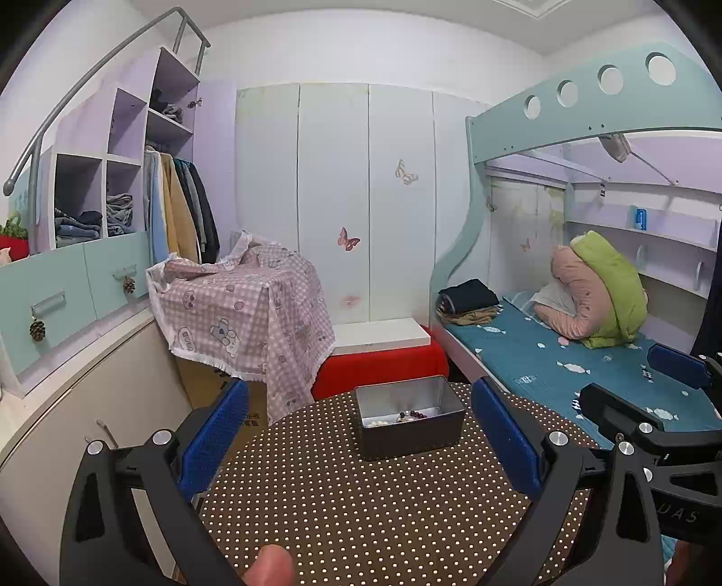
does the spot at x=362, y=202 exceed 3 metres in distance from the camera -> no
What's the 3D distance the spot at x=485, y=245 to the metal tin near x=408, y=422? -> about 1.62 metres
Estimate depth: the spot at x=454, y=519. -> about 0.24 metres
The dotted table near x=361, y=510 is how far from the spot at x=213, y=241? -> about 1.38 metres
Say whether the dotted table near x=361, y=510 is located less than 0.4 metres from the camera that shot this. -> yes
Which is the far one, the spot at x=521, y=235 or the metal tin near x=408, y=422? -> the spot at x=521, y=235
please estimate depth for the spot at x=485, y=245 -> about 1.67 metres
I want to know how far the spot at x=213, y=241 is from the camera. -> about 1.26 metres
